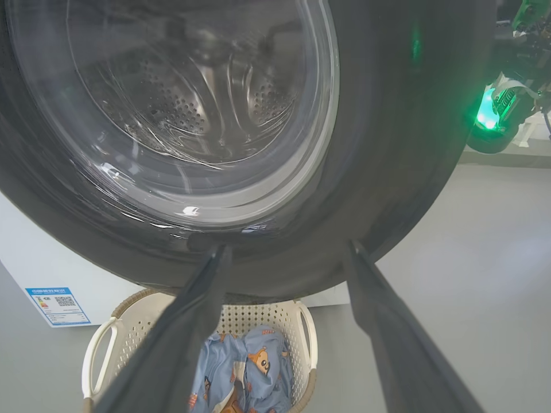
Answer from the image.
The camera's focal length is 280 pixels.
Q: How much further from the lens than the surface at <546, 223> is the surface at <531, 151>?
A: Estimated 370 mm.
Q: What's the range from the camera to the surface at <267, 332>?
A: I'd estimate 460 mm.
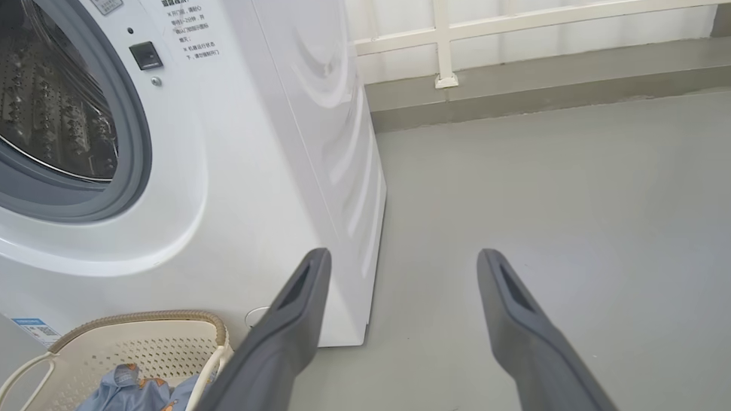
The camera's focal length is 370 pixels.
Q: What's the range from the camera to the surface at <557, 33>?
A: I'd estimate 1146 mm.
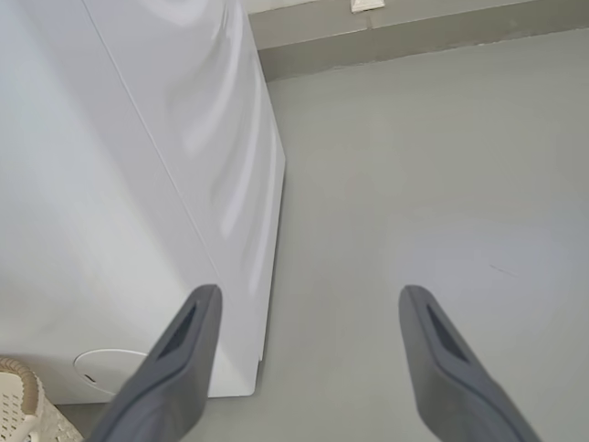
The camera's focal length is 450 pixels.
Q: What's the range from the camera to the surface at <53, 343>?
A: I'd estimate 394 mm.
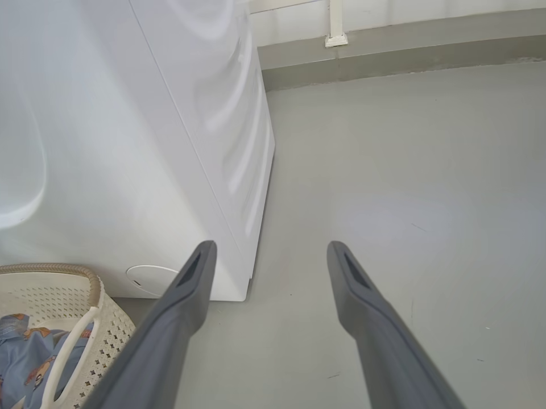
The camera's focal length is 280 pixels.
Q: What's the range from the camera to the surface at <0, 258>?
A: I'd estimate 397 mm.
